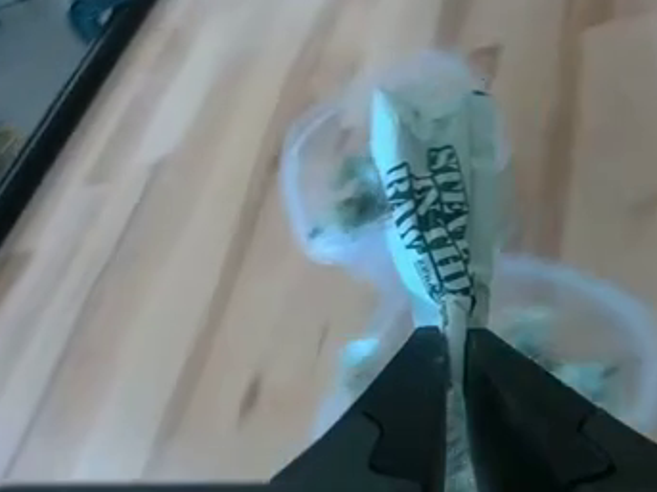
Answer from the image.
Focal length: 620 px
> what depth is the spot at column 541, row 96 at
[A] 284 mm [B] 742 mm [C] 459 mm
A
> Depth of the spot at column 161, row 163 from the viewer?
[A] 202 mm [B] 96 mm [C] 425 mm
C
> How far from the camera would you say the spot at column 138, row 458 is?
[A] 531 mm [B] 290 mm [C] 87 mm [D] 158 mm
B
